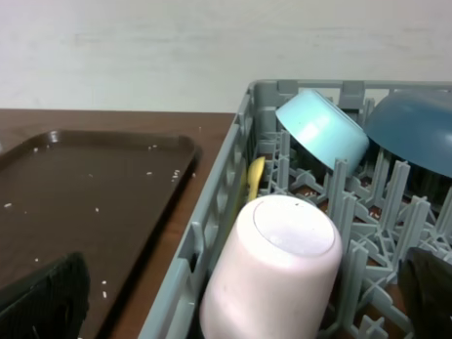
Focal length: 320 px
Input: By how much should the gripper move forward to bring its tips level with the bowl seen at (326,132)?
Output: 9.5 inches
Input: In a straight line, how far is the brown tray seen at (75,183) from the fingertips?
Output: 16.0 inches
Input: teleop check: sideways distance from claw to the bowl seen at (326,132)?
Output: right by 3.6 inches
